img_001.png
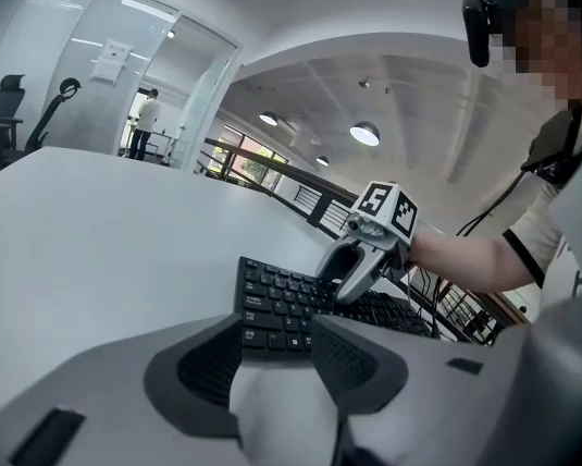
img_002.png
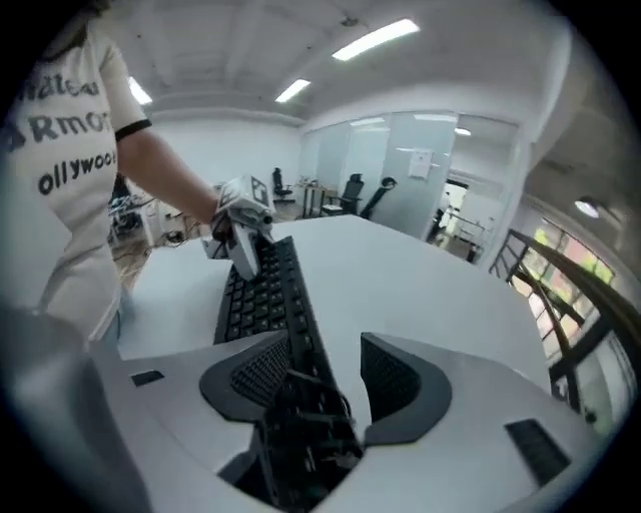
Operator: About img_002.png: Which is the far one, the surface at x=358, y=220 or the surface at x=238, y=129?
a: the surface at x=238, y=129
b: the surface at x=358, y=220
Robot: a
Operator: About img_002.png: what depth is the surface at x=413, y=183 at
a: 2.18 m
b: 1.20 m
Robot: a
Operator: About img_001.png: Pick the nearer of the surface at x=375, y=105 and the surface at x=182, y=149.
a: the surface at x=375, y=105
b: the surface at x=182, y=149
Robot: b
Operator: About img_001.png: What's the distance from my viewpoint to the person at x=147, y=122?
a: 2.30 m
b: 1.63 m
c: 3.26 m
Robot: a
